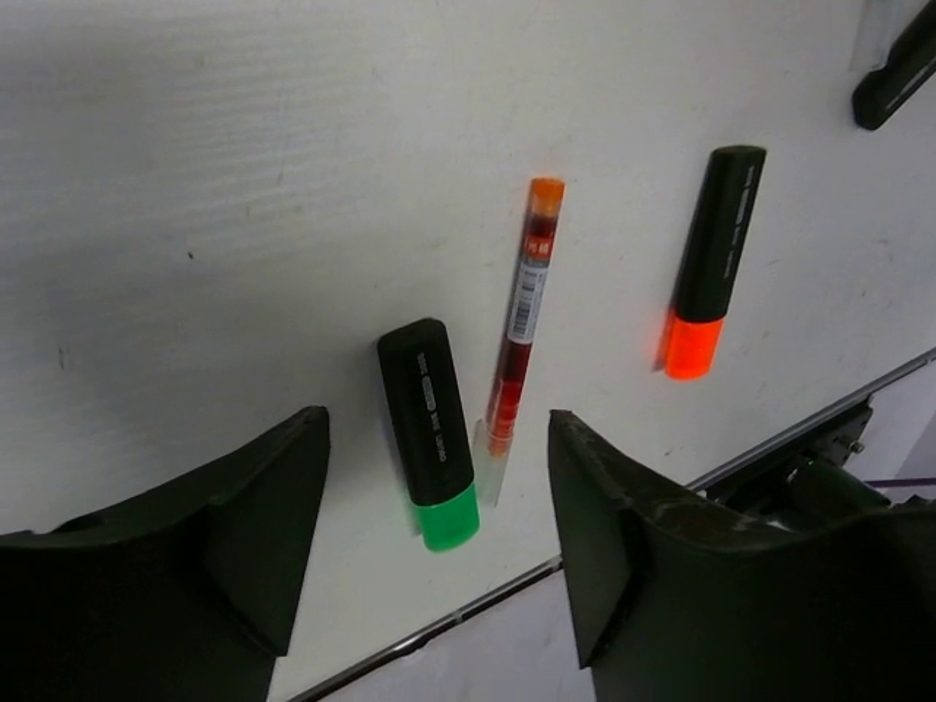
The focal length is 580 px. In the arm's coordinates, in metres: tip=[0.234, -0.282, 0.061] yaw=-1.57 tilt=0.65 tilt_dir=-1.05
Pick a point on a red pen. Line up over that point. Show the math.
Red pen: pixel (547, 190)
Spot straight below the gripper: (359, 340)
Gap right in the picture ≈ 0.066 m
Gap up in the picture ≈ 0.039 m
Picture right, in the arm's axes = (cos(yaw), sin(yaw)) = (cos(-1.57), sin(-1.57)) = (0.001, -1.000)
Picture up, in the arm's axes = (-sin(yaw), cos(yaw)) = (1.000, 0.001)
Move = gap right × picture right + gap up × picture up = 0.066 × (0.001, -1.000) + 0.039 × (1.000, 0.001) = (0.039, -0.066) m
Target = tip + move = (0.234, -0.282) + (0.039, -0.066) = (0.273, -0.348) m
Length of the move = √(0.039² + (-0.066)²) = 0.077 m
Lined up before moving (within 0.02 m)? 0.077 ≥ 0.02, so no
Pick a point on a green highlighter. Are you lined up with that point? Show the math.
Green highlighter: pixel (420, 383)
Spot straight below the gripper: (359, 340)
Gap right in the picture ≈ 0.015 m
Gap up in the picture ≈ -0.016 m
Picture right, in the arm's axes = (cos(yaw), sin(yaw)) = (cos(-1.57), sin(-1.57)) = (0.001, -1.000)
Picture up, in the arm's axes = (-sin(yaw), cos(yaw)) = (1.000, 0.001)
Move = gap right × picture right + gap up × picture up = 0.015 × (0.001, -1.000) + (-0.016) × (1.000, 0.001) = (-0.016, -0.015) m
Target = tip + move = (0.234, -0.282) + (-0.016, -0.015) = (0.218, -0.297) m
Length of the move = √((-0.016)² + (-0.015)²) = 0.022 m
Lined up (within 0.02 m)? 0.022 ≥ 0.02, so no
